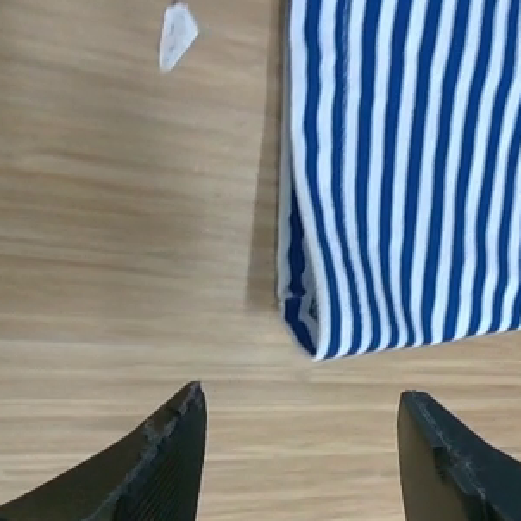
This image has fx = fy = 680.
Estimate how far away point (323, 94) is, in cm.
19.0
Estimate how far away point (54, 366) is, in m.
0.19
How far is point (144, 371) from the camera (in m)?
0.20
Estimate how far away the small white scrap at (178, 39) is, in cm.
15.9
